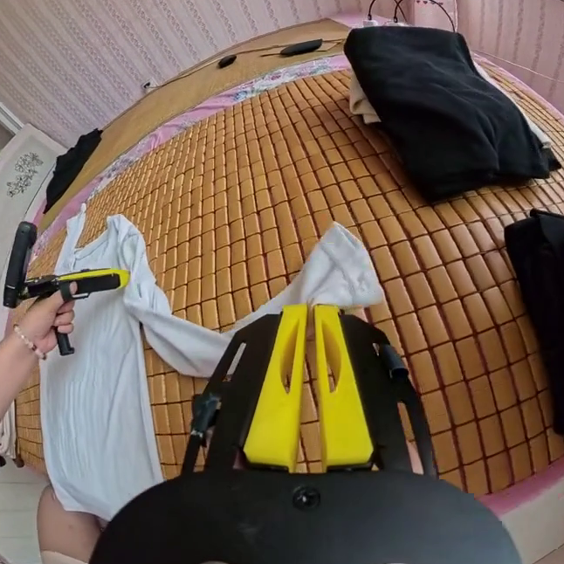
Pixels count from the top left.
Prompt: Estimate, in the real 3D scene, the distance from pixel (274, 176) to pixel (390, 158). Give it in millimeters. Roughly is fine. Just the number.
Response: 173

Prompt: Where along the depth axis is pixel (518, 312), counting from the camera (millimeters)? Roughly is fine. Just the number.
Response: 170

Prompt: Is pixel (263, 295) more remote from the camera than pixel (274, 176)?
Response: No.

Prompt: I'm wondering how far pixel (196, 173) is from pixel (518, 312). Give it in millimeters. Roughly is fine. Just the number.
Response: 544

Prompt: Please determine how far apart pixel (263, 295) and pixel (122, 130) are. Give it in millimeters. Roughly is fine. Just the number.
Response: 1245

Prompt: Are the camera and pixel (390, 158) separated by more than 500mm?
Response: No.

Prompt: Which is closer: pixel (165, 263), pixel (196, 173)?
Response: pixel (165, 263)

Prompt: Checking: how far is pixel (122, 130) from my camera right now (millimeters)? Roughly is fine. Just the number.
Response: 930

